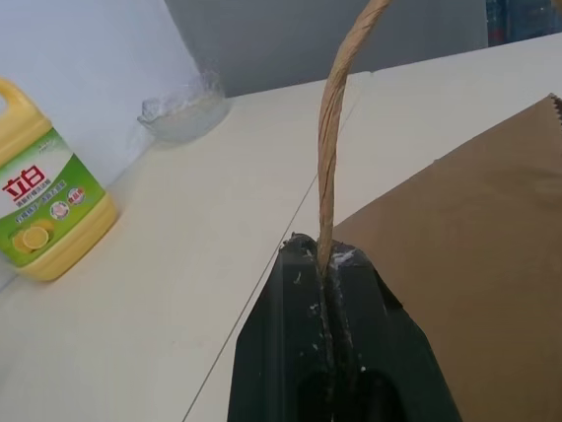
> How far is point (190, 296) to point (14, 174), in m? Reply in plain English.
The distance of point (190, 296) from point (14, 174) is about 0.251 m.
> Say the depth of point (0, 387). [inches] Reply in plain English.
From the lens, point (0, 387) is about 14.5 in away.
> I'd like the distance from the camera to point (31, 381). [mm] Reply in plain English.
The estimated depth of point (31, 381) from the camera is 359 mm.
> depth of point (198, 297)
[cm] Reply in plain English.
Along the camera's viewing axis, point (198, 297) is 36.1 cm out.
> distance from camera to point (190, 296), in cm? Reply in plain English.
The camera is separated from point (190, 296) by 36.5 cm.
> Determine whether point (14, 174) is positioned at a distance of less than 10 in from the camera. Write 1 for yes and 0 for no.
0
